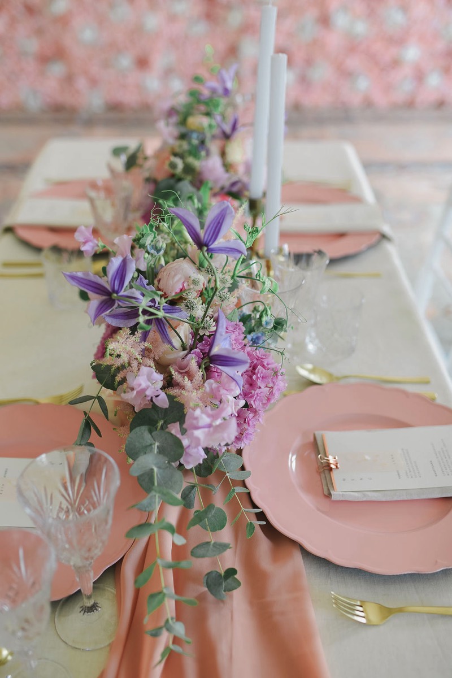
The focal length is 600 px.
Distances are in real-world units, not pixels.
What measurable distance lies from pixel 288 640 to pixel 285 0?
171 inches

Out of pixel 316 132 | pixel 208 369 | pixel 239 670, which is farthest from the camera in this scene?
pixel 316 132

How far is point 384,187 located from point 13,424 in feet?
10.7

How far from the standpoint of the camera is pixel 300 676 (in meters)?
0.68

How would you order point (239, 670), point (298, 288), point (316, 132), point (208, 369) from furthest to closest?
point (316, 132)
point (298, 288)
point (208, 369)
point (239, 670)

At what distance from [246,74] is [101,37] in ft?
3.47

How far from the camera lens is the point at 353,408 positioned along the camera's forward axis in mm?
1048

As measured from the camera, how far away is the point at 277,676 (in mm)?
689

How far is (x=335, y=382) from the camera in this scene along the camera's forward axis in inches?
43.9

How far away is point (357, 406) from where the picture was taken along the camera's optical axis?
1051 mm

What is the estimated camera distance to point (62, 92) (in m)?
4.47

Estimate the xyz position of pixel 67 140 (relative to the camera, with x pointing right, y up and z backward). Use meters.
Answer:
(-0.56, 0.70, -2.10)

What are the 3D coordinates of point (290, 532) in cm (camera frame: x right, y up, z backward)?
(9, -27, -82)

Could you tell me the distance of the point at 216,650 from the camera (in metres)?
0.70

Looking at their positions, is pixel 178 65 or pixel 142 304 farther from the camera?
pixel 178 65

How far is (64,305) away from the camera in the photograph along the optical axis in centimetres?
135

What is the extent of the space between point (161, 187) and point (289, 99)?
3602 mm

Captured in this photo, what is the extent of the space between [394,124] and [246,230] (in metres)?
4.18

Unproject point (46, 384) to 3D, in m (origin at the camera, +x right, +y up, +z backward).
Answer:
(-0.34, -0.09, -1.13)

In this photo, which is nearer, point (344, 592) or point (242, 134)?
point (344, 592)

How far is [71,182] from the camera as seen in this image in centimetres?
183

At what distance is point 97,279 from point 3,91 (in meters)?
4.33

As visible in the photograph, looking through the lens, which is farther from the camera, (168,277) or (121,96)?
(121,96)
